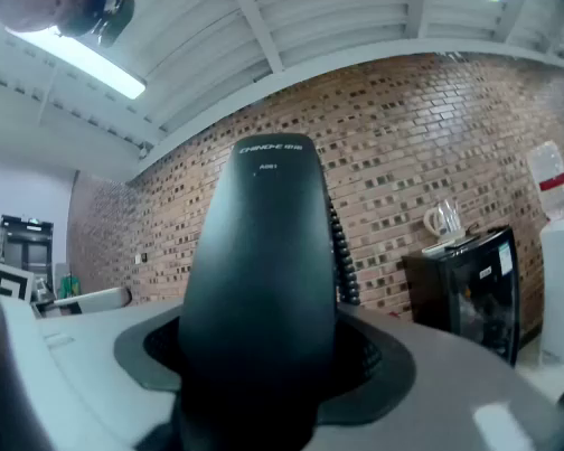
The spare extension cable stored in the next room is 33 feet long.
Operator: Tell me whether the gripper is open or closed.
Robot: Partly open, around the handset
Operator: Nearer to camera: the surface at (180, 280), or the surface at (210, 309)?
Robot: surface at (210, 309)
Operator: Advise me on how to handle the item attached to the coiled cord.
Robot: Grip it firmly around its middle and move it slowly so the cord doesn't snag or pull tight.
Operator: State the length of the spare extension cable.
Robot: The spare extension cable is 33 feet long.
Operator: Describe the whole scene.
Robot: A dark telephone handset with a coiled cord fills the middle of the view, above a pale surface. Behind it is a brick wall under a white ribbed ceiling with a bright strip light. On the right, a small black fridge-like cabinet has a kettle on top.
